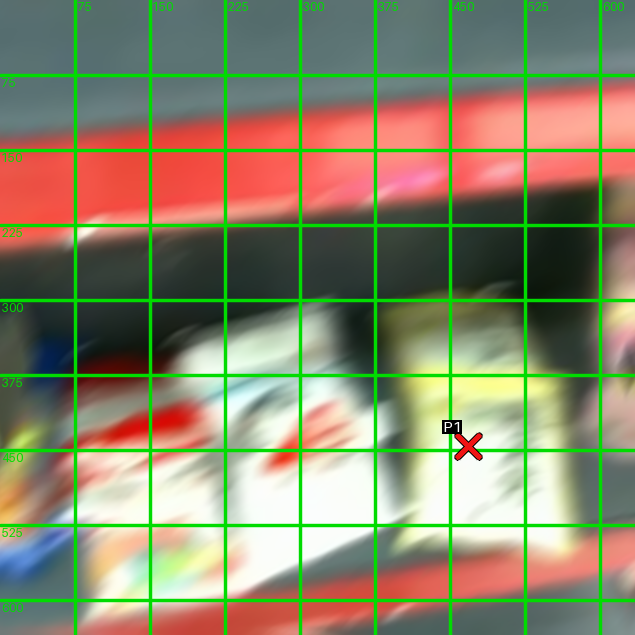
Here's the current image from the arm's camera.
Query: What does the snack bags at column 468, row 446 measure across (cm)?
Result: 14.6cm.
